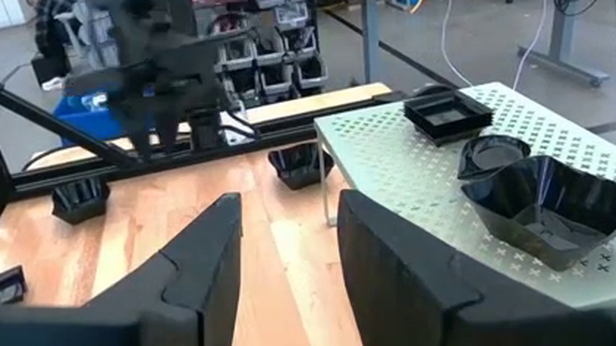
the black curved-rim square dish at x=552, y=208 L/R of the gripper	right
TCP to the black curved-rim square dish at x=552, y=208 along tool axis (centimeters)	21.4
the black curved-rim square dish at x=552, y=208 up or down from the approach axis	down
